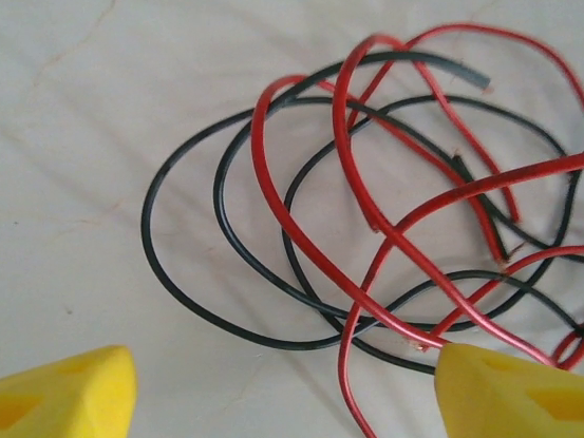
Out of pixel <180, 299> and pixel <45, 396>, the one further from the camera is pixel <180, 299>.
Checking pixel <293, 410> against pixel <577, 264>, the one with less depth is pixel <293, 410>.
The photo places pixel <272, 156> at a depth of 17.6cm.
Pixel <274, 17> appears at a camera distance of 19.0cm.
